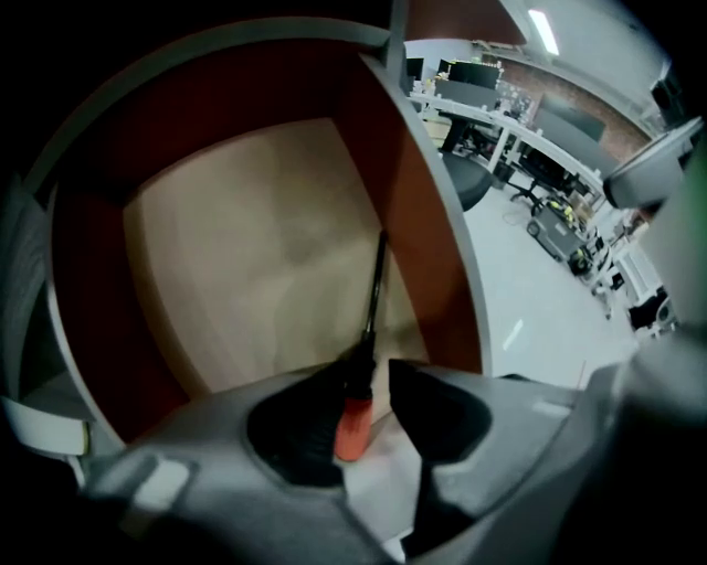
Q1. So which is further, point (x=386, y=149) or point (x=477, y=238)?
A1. Point (x=477, y=238).

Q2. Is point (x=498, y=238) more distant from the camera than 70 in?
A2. No.

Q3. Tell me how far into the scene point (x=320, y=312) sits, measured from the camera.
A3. 3.9 in.

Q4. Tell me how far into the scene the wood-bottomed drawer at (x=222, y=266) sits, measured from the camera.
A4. 3.1 in.

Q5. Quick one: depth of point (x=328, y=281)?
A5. 4.0 in.

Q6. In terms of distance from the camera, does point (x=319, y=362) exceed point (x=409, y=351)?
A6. No.

